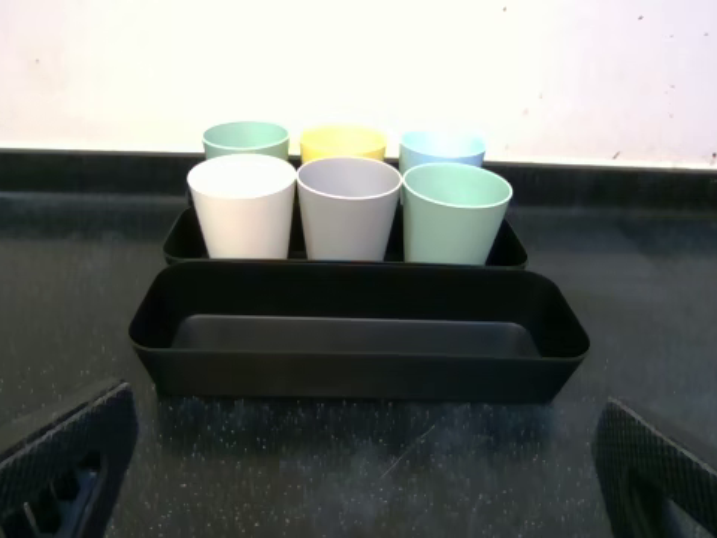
- depth to the point at (471,429): 10.6 inches
- spatial distance the point at (262,124) to the point at (96,338): 8.6 inches
- distance camera to the point at (168,259): 12.9 inches
- the point at (471,429) to the point at (165,295) straight line: 8.1 inches
